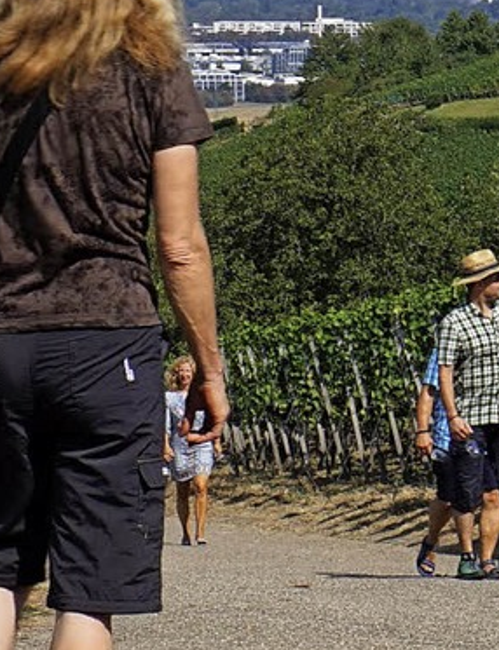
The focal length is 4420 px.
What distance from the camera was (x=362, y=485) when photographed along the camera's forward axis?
55477 millimetres

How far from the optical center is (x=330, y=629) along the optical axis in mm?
19567

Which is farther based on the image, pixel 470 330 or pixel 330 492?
pixel 330 492

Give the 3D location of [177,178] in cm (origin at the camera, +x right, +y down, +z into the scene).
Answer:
(-15, -31, 929)

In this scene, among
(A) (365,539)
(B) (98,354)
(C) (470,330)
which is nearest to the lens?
(B) (98,354)

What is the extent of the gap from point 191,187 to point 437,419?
18.9 metres

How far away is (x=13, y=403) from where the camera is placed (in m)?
9.26

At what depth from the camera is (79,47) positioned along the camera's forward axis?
9.26 metres

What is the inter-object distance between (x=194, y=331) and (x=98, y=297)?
0.26 meters

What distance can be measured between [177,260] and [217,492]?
174ft

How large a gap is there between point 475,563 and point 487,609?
18.3 feet

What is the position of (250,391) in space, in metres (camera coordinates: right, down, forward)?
(0.01, 1.00, 66.51)

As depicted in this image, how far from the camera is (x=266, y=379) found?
6497 cm

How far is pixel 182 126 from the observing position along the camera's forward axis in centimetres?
931

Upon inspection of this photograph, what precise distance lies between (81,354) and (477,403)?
59.2 ft

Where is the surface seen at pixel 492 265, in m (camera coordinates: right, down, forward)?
(1.48, -0.36, 26.95)

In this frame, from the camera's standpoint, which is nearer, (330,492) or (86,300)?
(86,300)

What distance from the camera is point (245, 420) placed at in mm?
67747

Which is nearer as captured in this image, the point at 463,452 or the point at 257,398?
the point at 463,452

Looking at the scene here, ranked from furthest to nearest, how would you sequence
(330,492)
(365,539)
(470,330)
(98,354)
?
(330,492) → (365,539) → (470,330) → (98,354)

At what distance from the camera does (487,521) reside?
2757 cm

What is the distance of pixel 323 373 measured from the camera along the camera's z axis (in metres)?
60.2

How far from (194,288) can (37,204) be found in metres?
0.39
